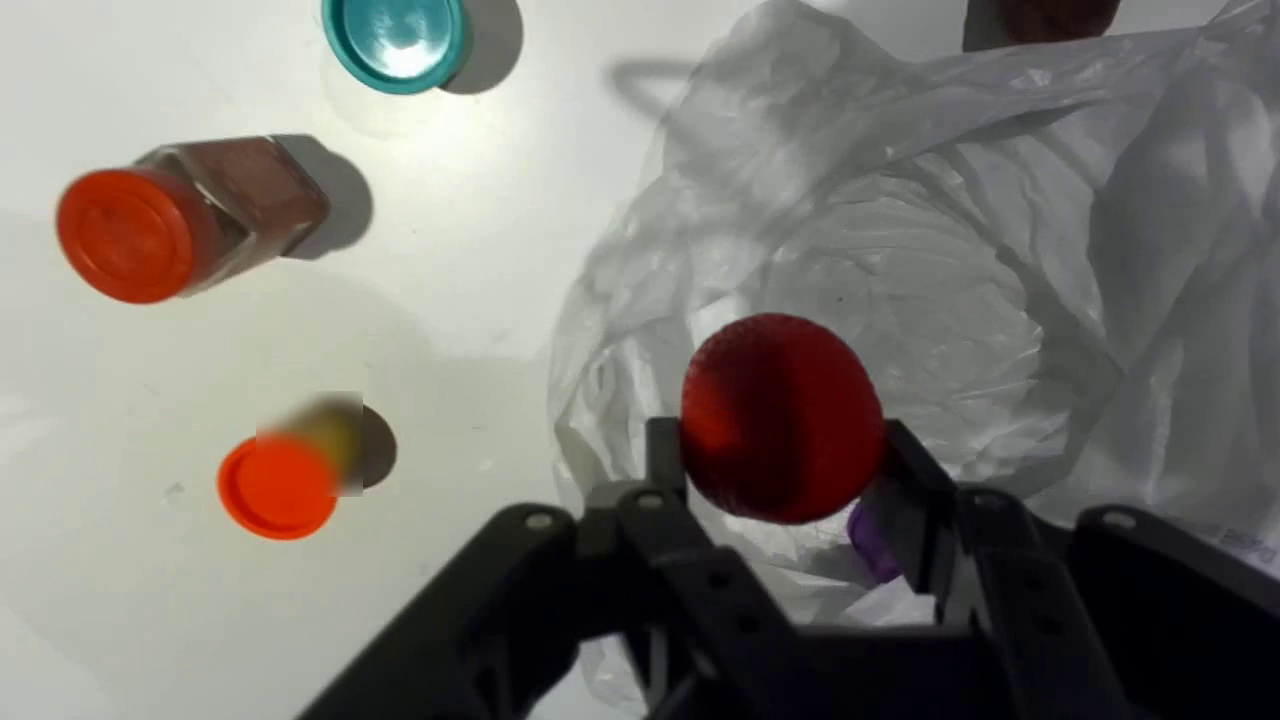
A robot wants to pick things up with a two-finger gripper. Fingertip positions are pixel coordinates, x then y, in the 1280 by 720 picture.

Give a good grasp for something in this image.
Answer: [[236, 413], [364, 506]]

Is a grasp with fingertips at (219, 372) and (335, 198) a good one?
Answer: No

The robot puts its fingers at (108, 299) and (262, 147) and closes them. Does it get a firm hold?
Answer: Yes

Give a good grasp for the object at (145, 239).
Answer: [[131, 119], [222, 309]]

